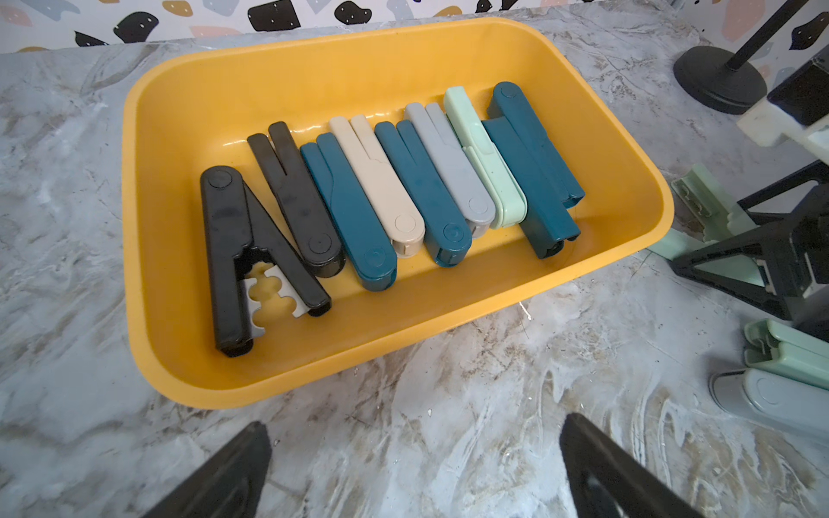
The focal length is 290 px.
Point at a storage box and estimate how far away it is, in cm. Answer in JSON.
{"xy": [211, 98], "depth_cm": 23.0}
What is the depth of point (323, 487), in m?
0.181
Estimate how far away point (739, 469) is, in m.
0.210
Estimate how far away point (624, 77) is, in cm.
38.6
